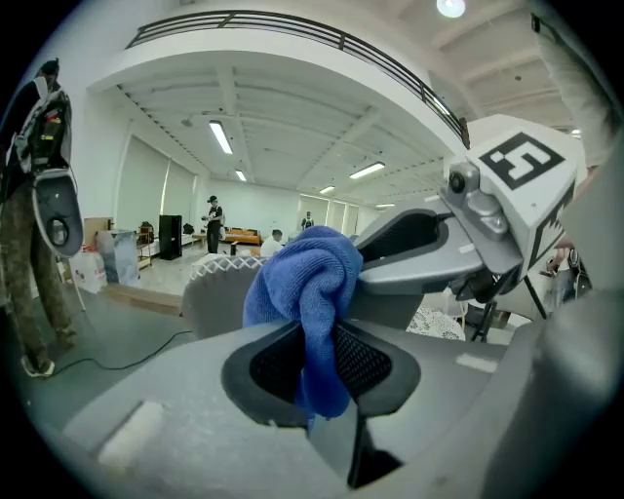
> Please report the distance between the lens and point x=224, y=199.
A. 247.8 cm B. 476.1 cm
B
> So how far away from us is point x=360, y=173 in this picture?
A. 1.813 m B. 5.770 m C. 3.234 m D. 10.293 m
C
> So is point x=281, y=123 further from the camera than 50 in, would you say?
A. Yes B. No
A
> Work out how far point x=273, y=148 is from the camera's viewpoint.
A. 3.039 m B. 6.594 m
A
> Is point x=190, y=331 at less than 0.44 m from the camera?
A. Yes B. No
B
